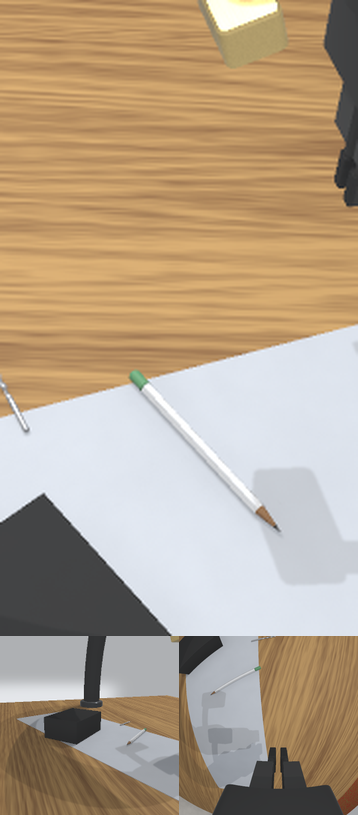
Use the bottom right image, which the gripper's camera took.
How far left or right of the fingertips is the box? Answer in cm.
left: 17.2 centimetres
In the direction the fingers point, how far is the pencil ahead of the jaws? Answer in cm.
7.7 centimetres
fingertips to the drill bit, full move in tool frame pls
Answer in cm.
left: 3.3 centimetres / up: 21.5 centimetres / forward: 8.3 centimetres
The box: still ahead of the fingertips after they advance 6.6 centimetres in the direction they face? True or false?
false
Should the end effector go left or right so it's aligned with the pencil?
left
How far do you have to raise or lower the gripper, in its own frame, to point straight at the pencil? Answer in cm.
up: 12.1 centimetres
